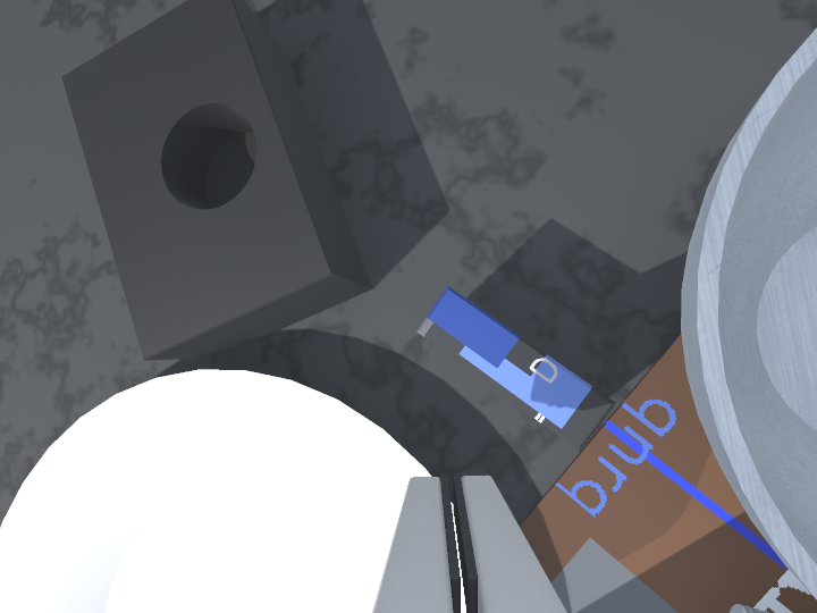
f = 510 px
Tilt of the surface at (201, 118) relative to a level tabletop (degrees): 90°
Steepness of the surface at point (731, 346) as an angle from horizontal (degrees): 54°
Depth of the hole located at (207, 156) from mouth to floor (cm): 2.2 cm
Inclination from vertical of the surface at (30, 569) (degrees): 72°
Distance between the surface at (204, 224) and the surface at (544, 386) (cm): 10.9 cm
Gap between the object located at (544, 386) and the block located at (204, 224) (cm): 2.9 cm
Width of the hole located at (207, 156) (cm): 3.3 cm
